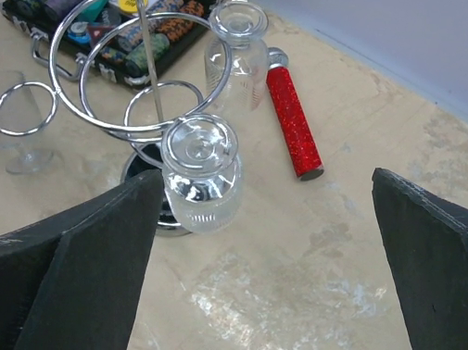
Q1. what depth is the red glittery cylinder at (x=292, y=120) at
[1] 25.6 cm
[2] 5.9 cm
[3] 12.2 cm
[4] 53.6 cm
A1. [4]

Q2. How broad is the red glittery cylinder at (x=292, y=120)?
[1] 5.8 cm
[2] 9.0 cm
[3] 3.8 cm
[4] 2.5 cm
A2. [3]

